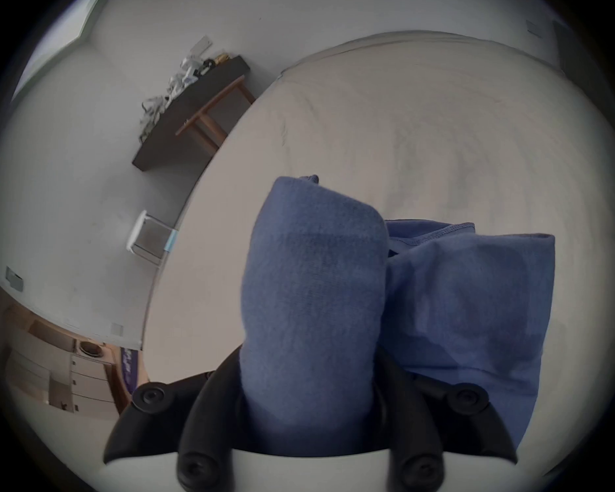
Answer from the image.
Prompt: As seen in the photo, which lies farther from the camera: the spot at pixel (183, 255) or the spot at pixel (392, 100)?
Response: the spot at pixel (183, 255)

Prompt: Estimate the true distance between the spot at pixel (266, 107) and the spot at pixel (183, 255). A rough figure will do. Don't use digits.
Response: forty-five centimetres

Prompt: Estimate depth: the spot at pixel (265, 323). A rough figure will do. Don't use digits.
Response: five centimetres

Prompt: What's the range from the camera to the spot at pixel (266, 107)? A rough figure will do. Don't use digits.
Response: forty-three centimetres

